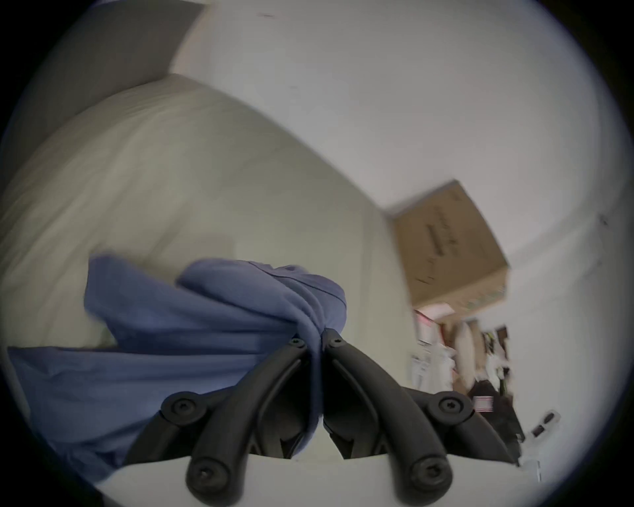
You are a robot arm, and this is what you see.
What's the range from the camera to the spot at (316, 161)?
roughly 773 millimeters
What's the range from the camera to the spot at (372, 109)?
roughly 621 millimeters
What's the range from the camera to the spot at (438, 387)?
roughly 593 millimeters
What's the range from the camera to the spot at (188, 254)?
roughly 269 millimeters
